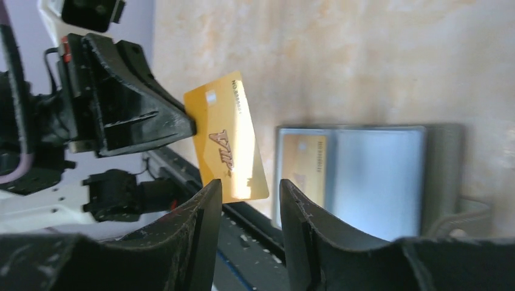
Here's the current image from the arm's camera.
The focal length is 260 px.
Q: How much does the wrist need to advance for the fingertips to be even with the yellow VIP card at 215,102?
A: around 57 mm
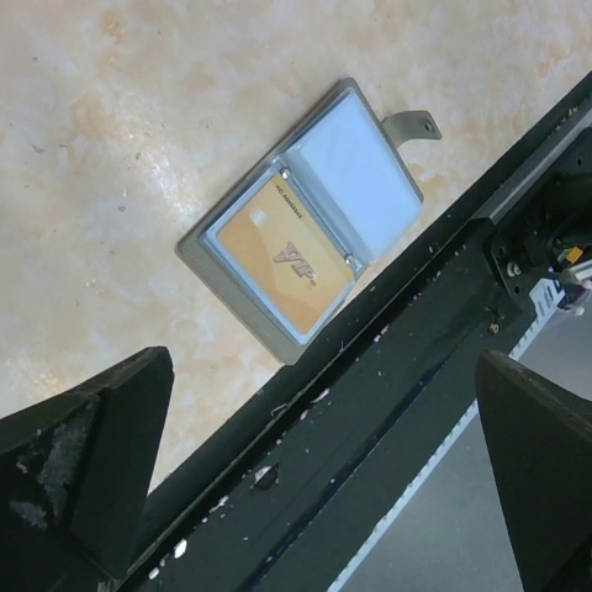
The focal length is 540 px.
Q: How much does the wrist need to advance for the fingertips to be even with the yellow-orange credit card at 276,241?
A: around 146 mm
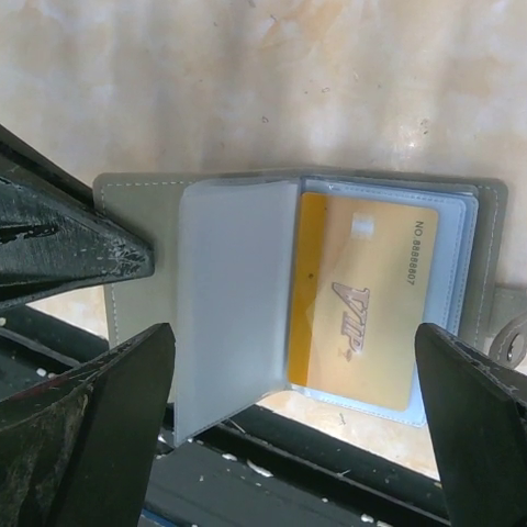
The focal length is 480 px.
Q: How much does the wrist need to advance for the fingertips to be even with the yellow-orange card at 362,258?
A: around 43 mm
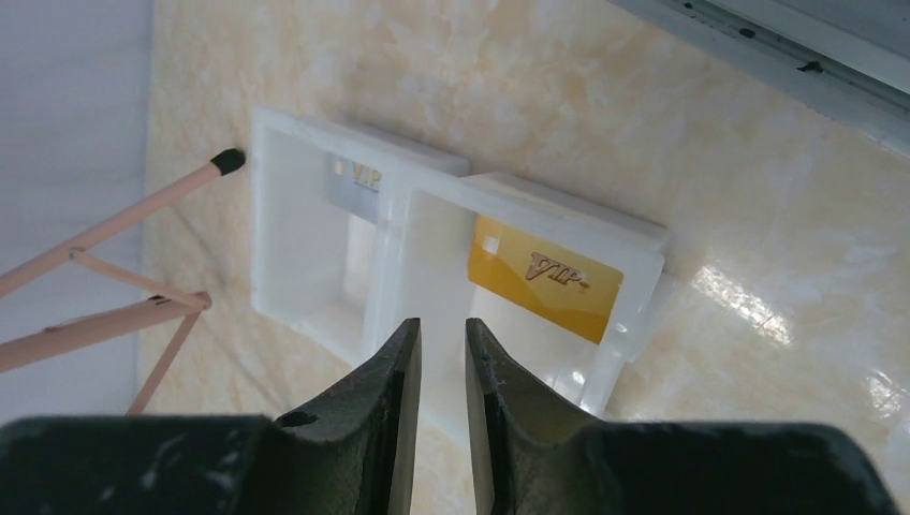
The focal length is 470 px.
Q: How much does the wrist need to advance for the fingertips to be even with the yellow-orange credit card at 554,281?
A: around 64 mm
